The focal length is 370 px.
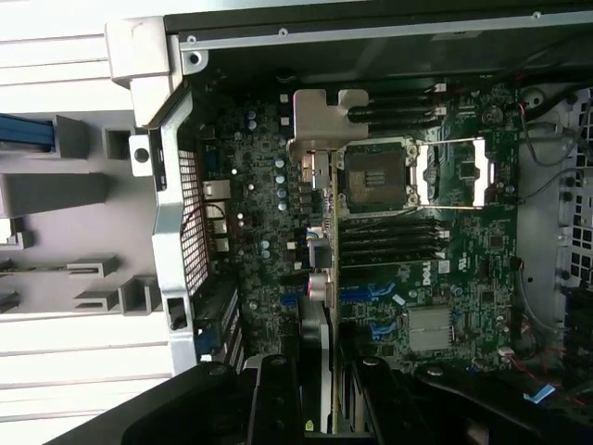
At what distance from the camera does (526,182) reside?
0.361 meters

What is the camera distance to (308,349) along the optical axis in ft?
0.440

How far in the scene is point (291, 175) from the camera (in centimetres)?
35.4

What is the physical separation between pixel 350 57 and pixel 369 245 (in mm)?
175

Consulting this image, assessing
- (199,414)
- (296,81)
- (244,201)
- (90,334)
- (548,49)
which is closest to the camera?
(199,414)

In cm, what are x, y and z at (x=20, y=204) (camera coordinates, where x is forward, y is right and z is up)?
(24.4, -18.6, 1.5)

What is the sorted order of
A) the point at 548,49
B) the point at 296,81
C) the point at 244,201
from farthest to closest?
the point at 244,201, the point at 296,81, the point at 548,49

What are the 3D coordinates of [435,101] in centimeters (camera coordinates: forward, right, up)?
(33.3, 12.9, 11.5)

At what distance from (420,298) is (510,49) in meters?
0.234

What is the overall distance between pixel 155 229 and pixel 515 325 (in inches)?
14.56

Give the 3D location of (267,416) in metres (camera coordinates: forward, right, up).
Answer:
(0.079, -0.006, -0.041)

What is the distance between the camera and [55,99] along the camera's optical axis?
1.185 ft

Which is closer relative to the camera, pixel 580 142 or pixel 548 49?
pixel 548 49

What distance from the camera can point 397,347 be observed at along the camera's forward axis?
1.261 feet

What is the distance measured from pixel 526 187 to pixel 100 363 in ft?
1.605

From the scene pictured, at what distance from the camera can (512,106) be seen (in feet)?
1.118

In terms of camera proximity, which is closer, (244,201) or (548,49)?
(548,49)

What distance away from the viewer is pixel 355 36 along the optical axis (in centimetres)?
19.8

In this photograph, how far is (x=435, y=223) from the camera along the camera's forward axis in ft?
1.187

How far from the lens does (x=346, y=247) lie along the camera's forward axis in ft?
1.192

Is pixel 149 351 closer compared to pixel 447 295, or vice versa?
pixel 447 295

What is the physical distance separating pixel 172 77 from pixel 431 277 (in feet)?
0.989

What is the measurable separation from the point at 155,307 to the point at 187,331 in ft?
0.513
